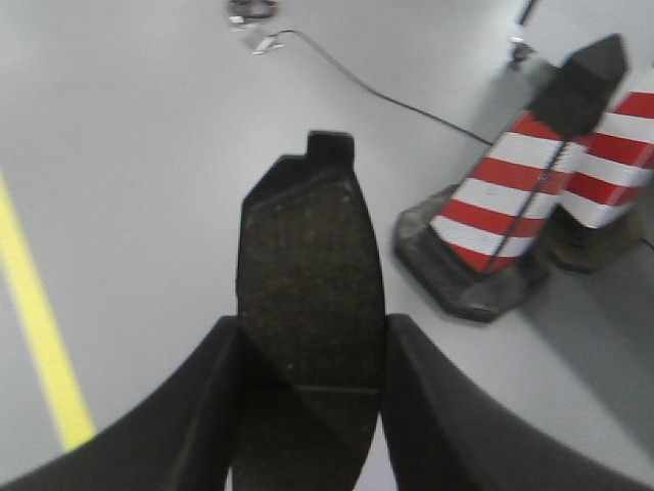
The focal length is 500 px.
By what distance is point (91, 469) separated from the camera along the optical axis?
76 millimetres

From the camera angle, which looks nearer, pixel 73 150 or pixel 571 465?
pixel 571 465

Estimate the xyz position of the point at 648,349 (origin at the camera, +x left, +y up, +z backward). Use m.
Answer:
(-0.839, -0.313, -1.282)

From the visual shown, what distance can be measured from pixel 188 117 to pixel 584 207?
1.18 meters

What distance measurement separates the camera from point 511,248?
3.972 feet

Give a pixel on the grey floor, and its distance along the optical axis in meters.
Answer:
[143, 154], 1.462 meters

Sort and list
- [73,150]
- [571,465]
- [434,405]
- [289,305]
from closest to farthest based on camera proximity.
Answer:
1. [571,465]
2. [434,405]
3. [289,305]
4. [73,150]

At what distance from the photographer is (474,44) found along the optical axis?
2.04 metres

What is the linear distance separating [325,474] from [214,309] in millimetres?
1105

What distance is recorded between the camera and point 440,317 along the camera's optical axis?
1.28 m

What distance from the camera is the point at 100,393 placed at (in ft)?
3.44

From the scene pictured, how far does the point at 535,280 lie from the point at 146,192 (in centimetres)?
105.5

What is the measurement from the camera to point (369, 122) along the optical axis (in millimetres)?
1689

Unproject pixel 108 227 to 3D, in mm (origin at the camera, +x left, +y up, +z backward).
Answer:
(530, -6, -1296)

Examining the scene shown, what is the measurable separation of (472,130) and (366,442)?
1.72 metres

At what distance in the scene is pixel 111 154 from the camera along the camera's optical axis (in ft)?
4.75

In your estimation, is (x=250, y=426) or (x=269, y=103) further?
(x=269, y=103)

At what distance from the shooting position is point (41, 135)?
1.46 metres
